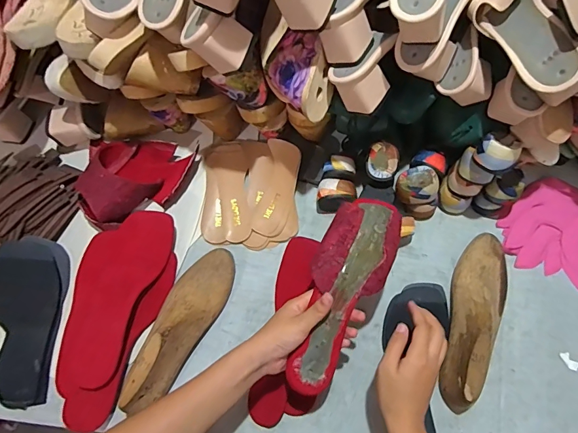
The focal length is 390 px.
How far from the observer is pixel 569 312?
549mm

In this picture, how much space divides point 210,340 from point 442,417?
1.121 ft

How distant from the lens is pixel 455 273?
1.879ft

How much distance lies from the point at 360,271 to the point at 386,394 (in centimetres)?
13.6

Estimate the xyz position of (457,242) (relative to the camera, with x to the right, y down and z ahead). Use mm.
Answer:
(265, 41, 602)

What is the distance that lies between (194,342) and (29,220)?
31.7 cm

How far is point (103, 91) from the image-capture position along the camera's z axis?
616 millimetres

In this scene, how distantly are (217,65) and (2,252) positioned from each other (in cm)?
42.2

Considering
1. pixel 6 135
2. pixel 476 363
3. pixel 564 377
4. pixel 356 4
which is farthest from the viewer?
pixel 6 135

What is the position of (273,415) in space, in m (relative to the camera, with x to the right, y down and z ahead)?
(-0.019, 0.262, 0.521)

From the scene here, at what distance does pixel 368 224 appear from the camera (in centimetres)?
47.8

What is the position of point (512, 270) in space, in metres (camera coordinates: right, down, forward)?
(0.340, 0.082, 0.578)

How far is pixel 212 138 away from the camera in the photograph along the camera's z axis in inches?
27.10

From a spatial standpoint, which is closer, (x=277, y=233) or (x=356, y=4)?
(x=356, y=4)

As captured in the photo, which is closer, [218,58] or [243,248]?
[218,58]

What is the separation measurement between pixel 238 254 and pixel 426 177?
1.010ft

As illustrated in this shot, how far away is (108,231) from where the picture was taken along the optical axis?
614 mm

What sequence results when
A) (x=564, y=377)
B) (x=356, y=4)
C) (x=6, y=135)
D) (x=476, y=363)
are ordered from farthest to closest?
1. (x=6, y=135)
2. (x=564, y=377)
3. (x=476, y=363)
4. (x=356, y=4)

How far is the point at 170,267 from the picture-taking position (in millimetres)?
609

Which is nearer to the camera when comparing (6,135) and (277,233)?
(277,233)

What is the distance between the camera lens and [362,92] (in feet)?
1.53

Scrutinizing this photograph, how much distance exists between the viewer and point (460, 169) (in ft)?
1.83

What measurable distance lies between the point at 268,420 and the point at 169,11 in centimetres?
51.9
